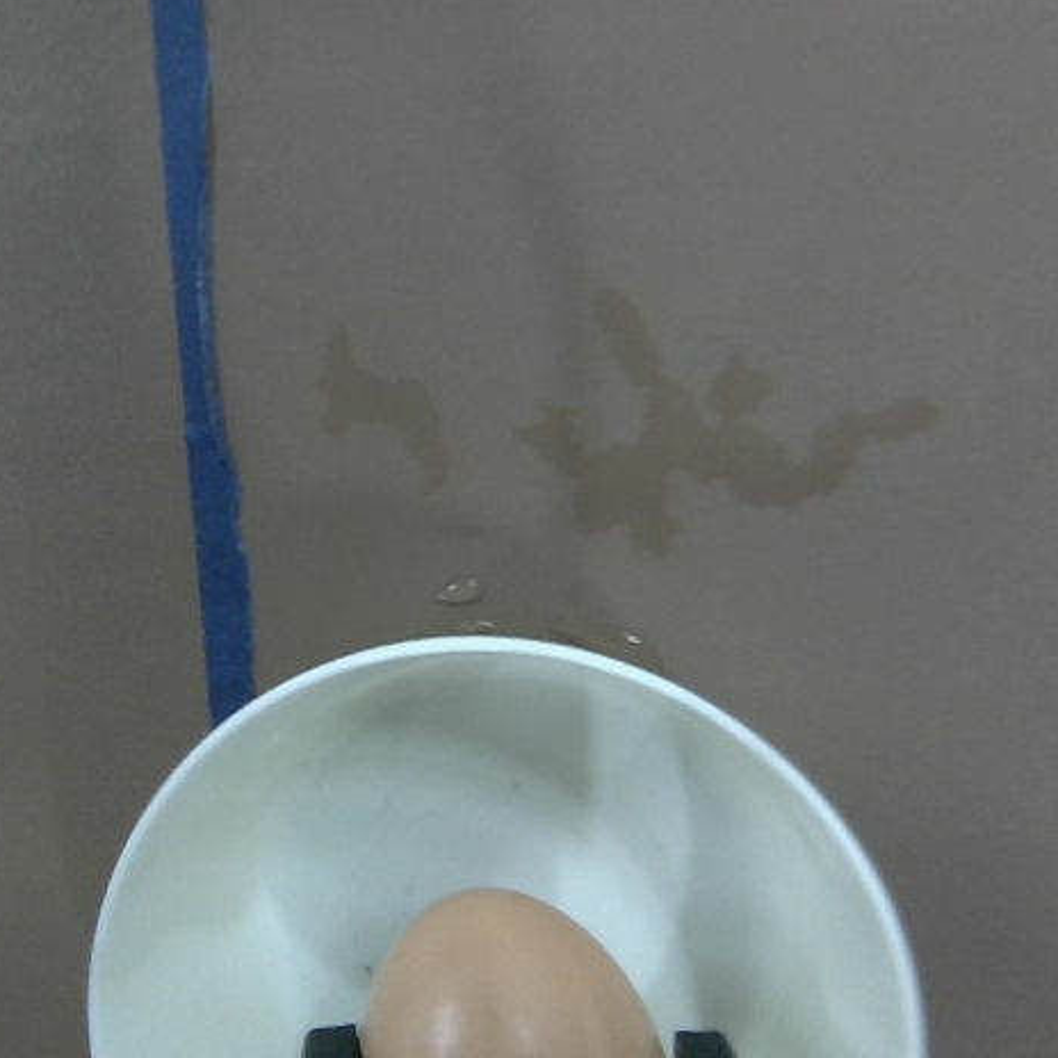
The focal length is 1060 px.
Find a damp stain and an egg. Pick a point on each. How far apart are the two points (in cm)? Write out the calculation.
Damp stain: pixel (363, 397), depth ≈ 19.3 cm
Egg: pixel (491, 977), depth ≈ 15.7 cm
Gap across the image ≈ 9.3 cm
Depth gap = 19.3 − 15.7 = 3.6 cm
Total distance = √(gap across the image² + depth gap²) = √(9.3² + 3.6²) = 10.0 cm
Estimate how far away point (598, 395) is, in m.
0.187
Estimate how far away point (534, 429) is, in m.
0.189
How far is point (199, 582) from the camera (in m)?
0.201
